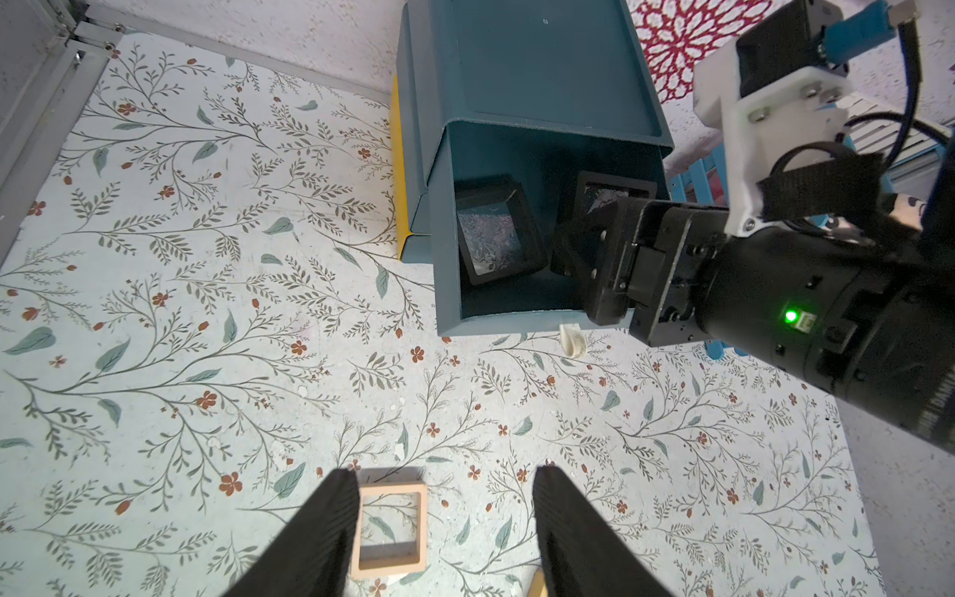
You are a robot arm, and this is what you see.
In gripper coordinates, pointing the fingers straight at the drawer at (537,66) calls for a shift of 62 millimeters to the right and 118 millimeters up.
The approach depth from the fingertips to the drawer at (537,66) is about 231 millimeters.
